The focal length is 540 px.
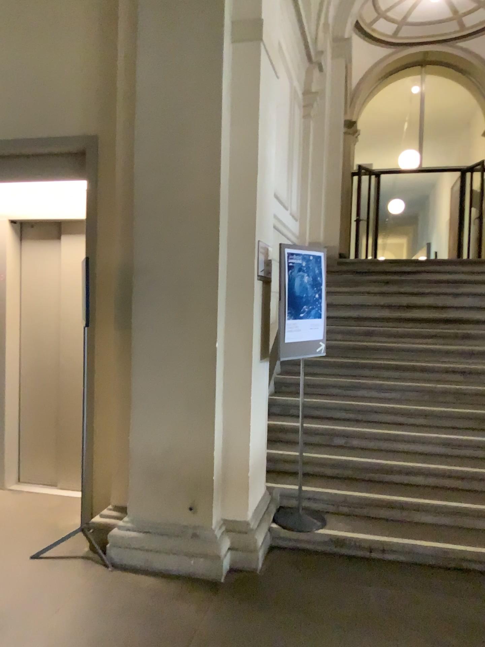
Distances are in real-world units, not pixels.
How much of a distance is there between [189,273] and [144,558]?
1668 mm

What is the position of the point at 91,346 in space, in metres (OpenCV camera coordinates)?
(-1.06, 0.21, 3.77)

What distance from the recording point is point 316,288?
12.0ft

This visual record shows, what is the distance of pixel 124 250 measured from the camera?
10.7ft

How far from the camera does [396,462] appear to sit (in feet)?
12.9

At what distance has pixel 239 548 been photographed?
3160 millimetres

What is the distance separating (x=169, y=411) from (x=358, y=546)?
1.43 m

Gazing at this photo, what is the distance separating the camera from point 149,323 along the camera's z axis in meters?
3.18

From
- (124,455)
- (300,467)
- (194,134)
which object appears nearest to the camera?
(194,134)

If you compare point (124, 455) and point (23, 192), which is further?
point (23, 192)

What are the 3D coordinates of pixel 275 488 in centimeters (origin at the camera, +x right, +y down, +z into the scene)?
(25, 124, 388)

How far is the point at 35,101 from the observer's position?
3.80m

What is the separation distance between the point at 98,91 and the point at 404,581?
365 centimetres

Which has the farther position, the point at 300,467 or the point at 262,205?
the point at 300,467

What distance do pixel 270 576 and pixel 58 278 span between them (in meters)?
2.79

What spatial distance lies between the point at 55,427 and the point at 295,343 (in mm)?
2241

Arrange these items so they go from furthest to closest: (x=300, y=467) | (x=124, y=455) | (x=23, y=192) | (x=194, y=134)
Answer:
(x=23, y=192) > (x=300, y=467) > (x=124, y=455) > (x=194, y=134)

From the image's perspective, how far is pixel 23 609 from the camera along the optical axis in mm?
2682

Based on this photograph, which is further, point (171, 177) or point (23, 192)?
point (23, 192)

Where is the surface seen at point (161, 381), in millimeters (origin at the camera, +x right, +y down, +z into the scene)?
(-472, 385, 3172)

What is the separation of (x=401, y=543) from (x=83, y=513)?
213cm

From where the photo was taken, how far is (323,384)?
4.88m

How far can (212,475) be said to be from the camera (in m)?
3.09
